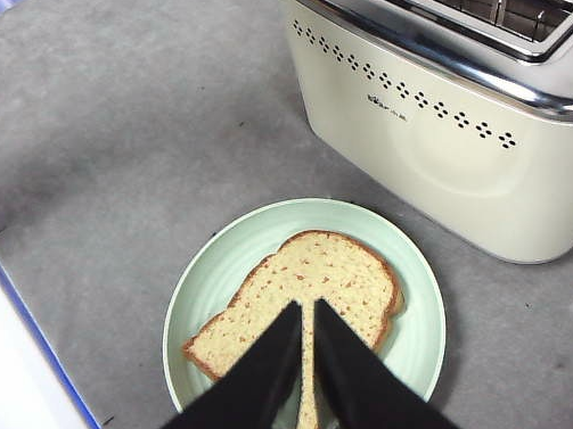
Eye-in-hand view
Distance from camera to the plate @ (217, 286): does it exceed 20 centimetres? Yes or no?
Yes.

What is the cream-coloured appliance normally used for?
Toasting bread

What is the true 3D distance from the toaster @ (455, 137) to pixel (329, 229) in cm? No need to be exact.
15 centimetres.

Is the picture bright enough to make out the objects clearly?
Yes, it is well lit

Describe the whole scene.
A slice of bread lies on a pale green plate on a grey surface, with the dark gripper fingers reaching over it. A cream and silver toaster stands behind the plate to the right. A white object with a blue edge is partly visible at the lower left.

